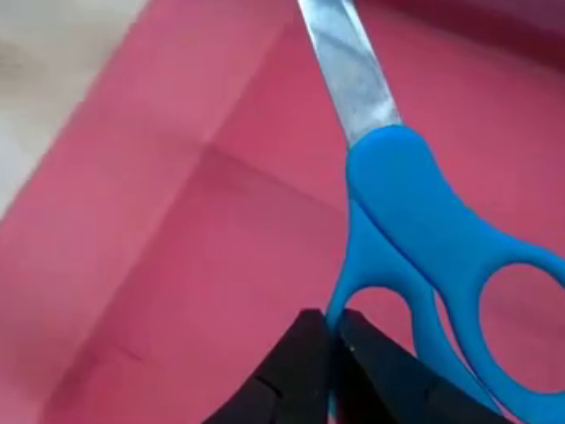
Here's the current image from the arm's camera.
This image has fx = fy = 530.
How far into the scene is pixel 172,149, counting from the camera in m?
=> 0.237
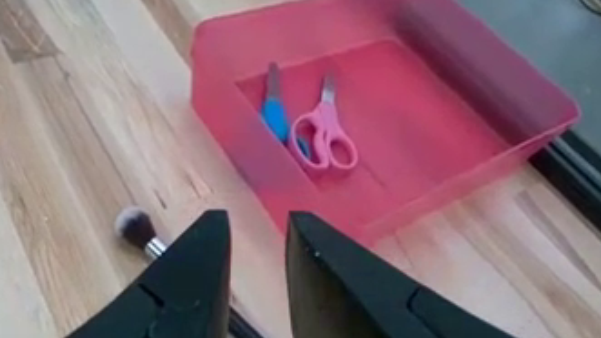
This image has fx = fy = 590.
How far into the scene is pixel 296,159, counting from the camera in m?
=> 0.444
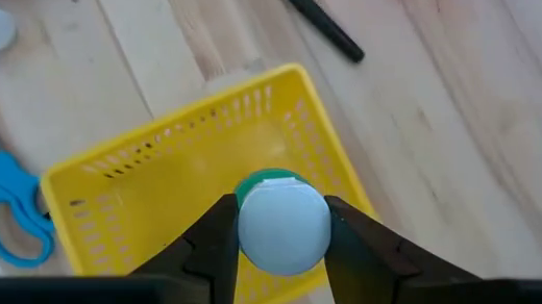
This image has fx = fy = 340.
How far into the scene is pixel 62,73, counting from the camera in m?
=> 0.231
